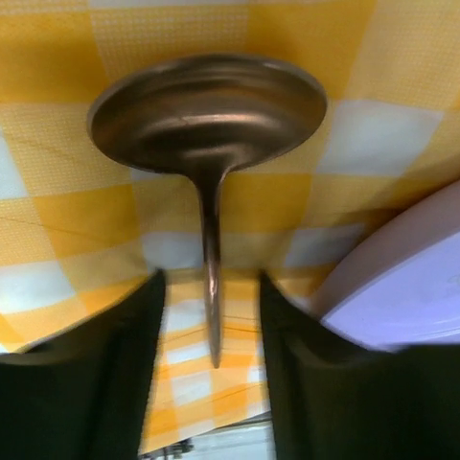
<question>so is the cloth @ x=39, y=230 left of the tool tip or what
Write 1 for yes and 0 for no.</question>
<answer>1</answer>
